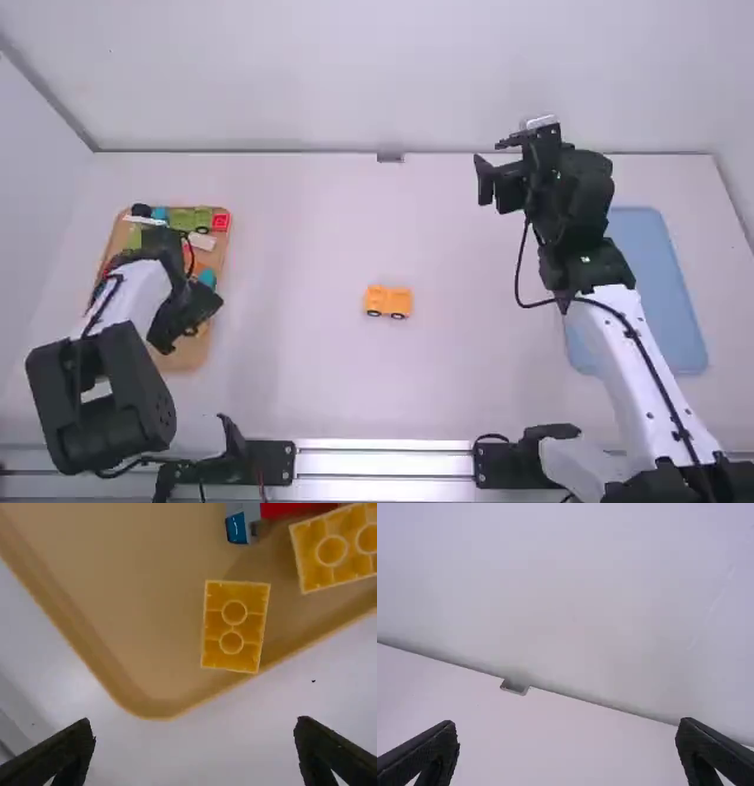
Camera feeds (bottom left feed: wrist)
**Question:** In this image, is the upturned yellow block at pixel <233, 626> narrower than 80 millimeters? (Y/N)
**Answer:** Y

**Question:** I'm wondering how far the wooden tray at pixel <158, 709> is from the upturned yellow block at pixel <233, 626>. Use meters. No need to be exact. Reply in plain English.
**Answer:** Straight-line distance, the upturned yellow block at pixel <233, 626> to the wooden tray at pixel <158, 709>: 0.09 meters.

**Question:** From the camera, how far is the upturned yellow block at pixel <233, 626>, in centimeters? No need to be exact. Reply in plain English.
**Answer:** The upturned yellow block at pixel <233, 626> is at a depth of 13 centimeters.

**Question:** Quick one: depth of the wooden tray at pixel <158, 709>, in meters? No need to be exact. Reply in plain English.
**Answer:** The wooden tray at pixel <158, 709> sits 0.17 meters from the camera.

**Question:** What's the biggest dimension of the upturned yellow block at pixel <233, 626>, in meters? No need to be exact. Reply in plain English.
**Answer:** The physical length of the upturned yellow block at pixel <233, 626> comes to roughly 0.05 meters.

